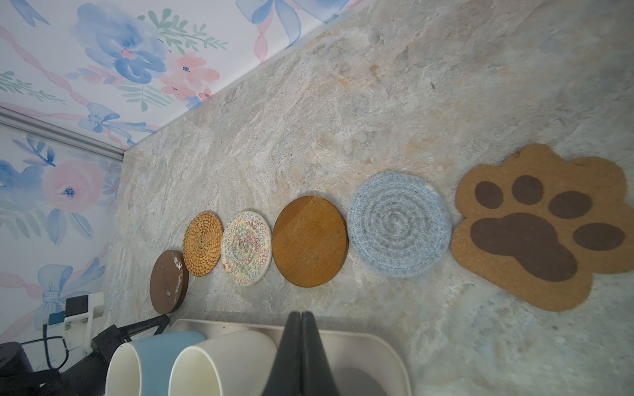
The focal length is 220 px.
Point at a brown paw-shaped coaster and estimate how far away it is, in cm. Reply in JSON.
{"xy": [545, 230], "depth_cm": 18.0}
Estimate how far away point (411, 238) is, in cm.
22.8
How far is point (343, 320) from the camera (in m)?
0.252
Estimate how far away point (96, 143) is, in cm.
66.5
